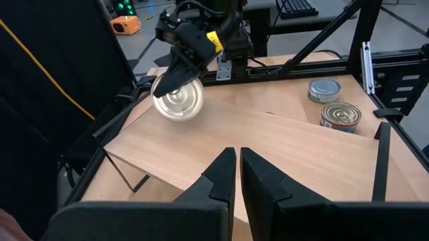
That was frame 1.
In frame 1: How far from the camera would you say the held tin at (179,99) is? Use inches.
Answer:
14.6
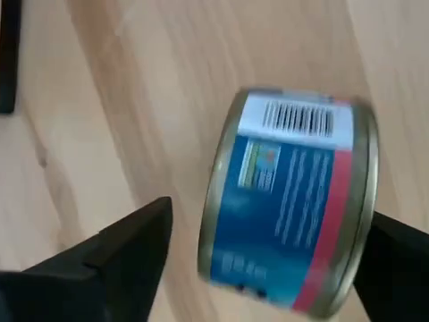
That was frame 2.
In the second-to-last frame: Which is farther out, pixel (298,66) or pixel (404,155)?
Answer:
pixel (298,66)
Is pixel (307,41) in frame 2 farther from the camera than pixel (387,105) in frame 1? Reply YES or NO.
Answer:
NO
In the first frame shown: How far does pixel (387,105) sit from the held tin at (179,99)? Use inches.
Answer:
30.3
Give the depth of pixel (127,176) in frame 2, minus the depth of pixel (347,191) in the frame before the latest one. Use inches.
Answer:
-3.7
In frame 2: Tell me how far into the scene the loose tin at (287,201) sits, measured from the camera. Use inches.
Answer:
2.6
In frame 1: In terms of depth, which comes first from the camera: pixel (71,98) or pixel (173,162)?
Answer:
pixel (173,162)
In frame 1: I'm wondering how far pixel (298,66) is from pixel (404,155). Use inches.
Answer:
16.3
